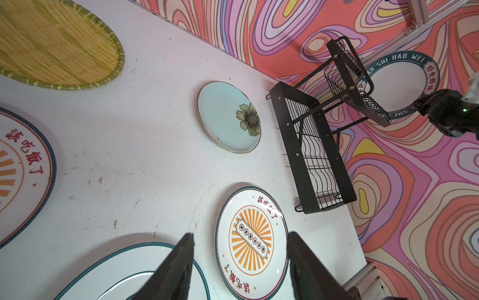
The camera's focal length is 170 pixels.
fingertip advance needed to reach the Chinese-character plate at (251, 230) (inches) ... 7.5
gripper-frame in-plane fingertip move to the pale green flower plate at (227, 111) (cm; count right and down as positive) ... [-3.6, +3.7]
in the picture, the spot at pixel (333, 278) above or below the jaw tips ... below
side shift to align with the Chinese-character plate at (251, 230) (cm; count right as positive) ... +2.5
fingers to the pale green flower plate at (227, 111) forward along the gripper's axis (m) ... 0.386
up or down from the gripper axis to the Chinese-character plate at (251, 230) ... down
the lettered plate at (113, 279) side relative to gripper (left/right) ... left
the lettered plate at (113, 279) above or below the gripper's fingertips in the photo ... below
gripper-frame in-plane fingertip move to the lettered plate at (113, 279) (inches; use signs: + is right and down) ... [-6.3, +5.8]
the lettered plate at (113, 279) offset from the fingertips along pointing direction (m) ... 0.057
